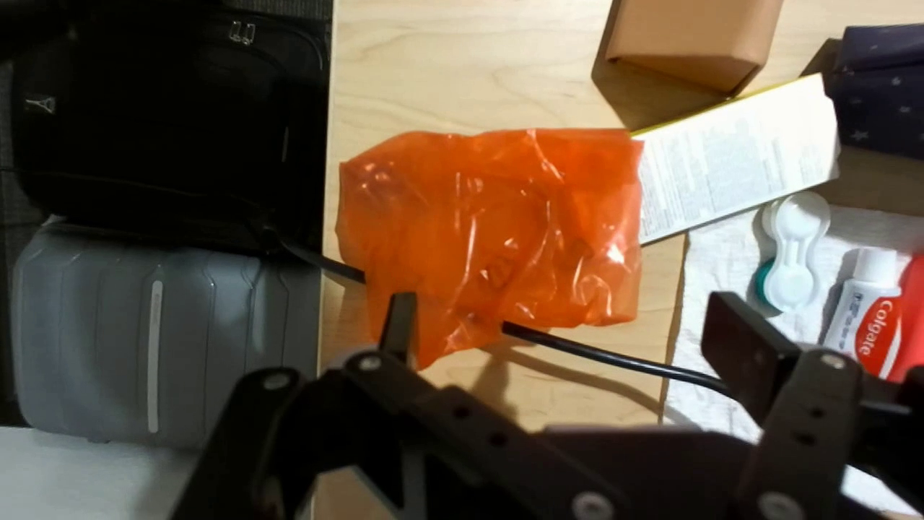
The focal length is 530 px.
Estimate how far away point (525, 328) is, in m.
0.246
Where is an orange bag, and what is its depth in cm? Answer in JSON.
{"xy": [497, 238], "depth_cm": 23.2}
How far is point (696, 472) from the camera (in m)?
0.087
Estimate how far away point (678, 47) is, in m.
0.234
